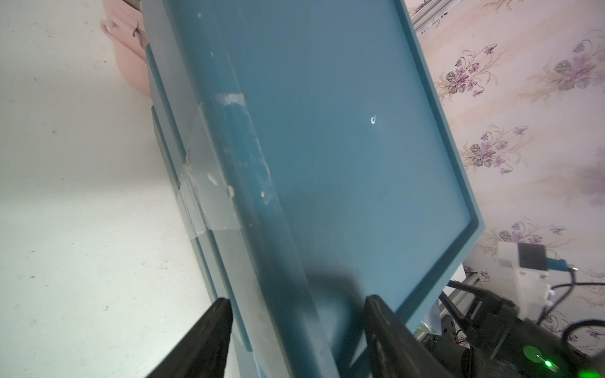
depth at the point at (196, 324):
3.0 in
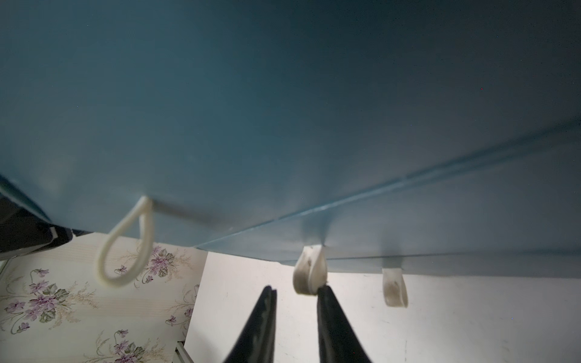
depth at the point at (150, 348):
19.9 in
